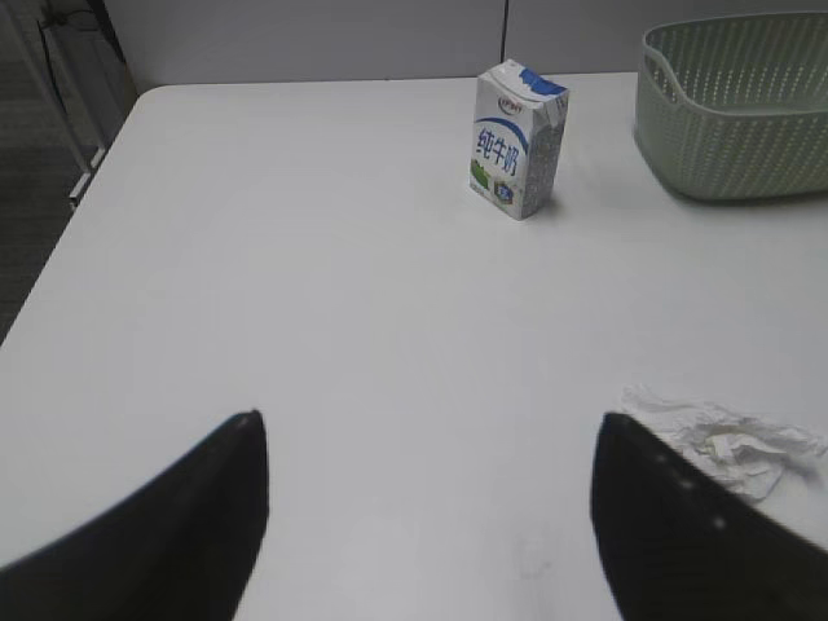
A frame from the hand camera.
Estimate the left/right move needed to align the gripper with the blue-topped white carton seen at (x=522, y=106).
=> Something like 7 cm right.
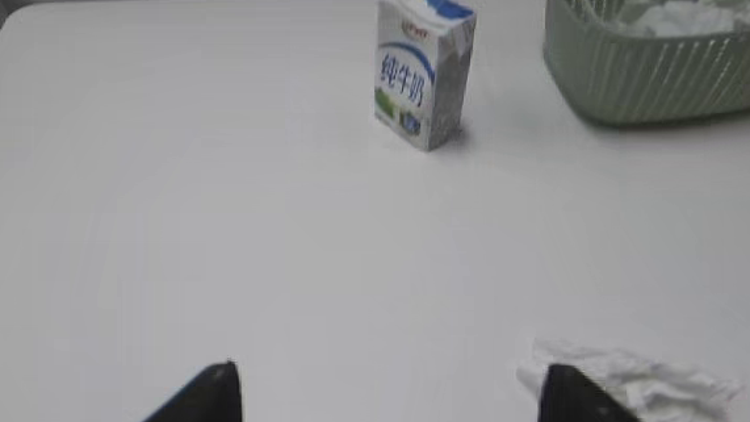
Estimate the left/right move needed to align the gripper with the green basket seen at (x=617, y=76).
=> Something like 17 cm right.
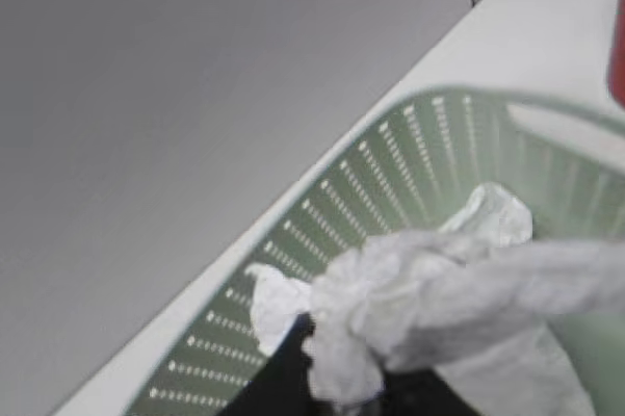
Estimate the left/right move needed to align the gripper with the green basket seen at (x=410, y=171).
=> Something like 3 cm right.
